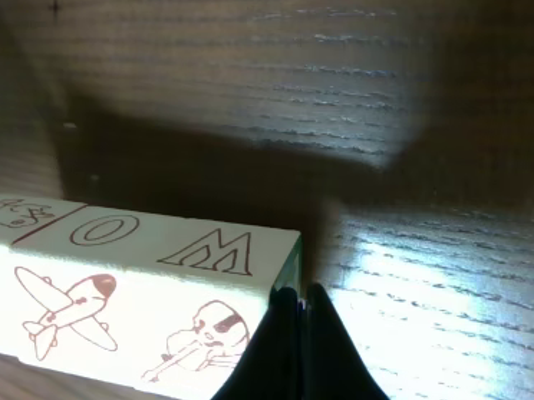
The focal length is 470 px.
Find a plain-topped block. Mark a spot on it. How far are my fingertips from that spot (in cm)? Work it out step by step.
Where the fingertips would meet: pixel (287, 325), depth ≈ 9.5 cm
Plain-topped block: pixel (115, 294), depth ≈ 9.6 cm
Ahead = object depth - fingertip depth = 9.6 - 9.5 = 0.1 cm
Right of the fingertips ≈ -3.6 cm
Down from the fingertips ≈ -0.6 cm
Total distance = √(ahead² + right² + down²) = √(0.1² + (-3.6)² + (-0.6)²) = 3.7 cm
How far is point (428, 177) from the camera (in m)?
0.11
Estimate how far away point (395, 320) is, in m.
0.12
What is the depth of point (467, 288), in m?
0.11
